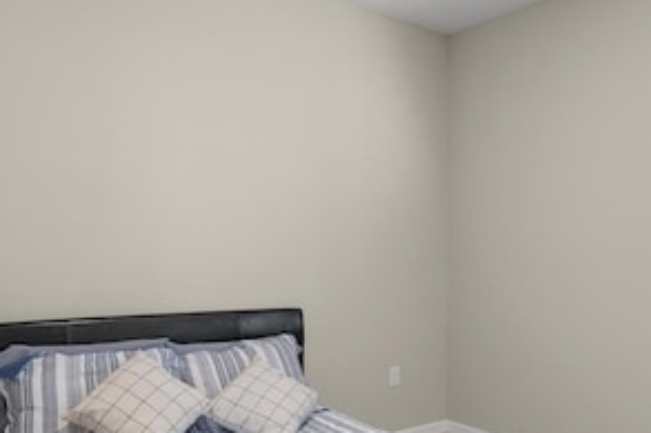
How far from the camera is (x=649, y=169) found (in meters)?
3.04

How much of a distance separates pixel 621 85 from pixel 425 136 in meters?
1.37

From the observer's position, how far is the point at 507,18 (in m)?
3.92

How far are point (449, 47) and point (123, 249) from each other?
8.20 feet

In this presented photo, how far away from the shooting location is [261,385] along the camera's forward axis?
2786mm

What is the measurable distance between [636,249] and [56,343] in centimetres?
273

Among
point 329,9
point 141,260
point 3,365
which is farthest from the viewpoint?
point 329,9

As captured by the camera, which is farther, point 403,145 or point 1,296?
point 403,145

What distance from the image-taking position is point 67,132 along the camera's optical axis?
3.08 metres

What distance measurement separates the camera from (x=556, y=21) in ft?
11.8

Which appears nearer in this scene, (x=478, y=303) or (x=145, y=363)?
(x=145, y=363)

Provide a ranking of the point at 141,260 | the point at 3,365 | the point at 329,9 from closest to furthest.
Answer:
the point at 3,365
the point at 141,260
the point at 329,9

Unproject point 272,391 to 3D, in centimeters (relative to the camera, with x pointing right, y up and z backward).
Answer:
(-21, -75, -276)

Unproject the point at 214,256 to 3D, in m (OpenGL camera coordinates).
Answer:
(-0.54, -0.21, -3.44)

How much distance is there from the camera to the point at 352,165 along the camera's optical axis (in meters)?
3.92

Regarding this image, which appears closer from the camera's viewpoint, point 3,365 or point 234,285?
point 3,365

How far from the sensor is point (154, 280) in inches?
128

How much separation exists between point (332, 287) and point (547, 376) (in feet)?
4.46

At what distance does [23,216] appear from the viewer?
9.75 feet

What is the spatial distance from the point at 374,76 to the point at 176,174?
1403mm

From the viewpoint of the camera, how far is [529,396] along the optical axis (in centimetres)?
363

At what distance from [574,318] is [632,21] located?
161 cm

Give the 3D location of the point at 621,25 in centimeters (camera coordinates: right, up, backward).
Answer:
(154, 99, -321)
